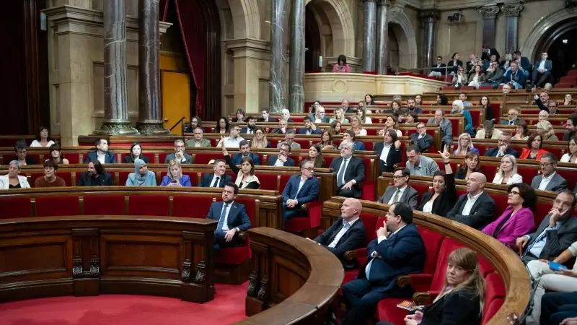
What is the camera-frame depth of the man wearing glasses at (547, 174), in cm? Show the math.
Opposite edges: (549, 152), (549, 191)
Physical size across the view ≈ 31.0 cm
Size in the image = 191 - 152 = 39 px
Focal length ≈ 560 px
Depth = focal length * physical size / size in the image = 560 * 31.0 / 39 = 445.1 cm
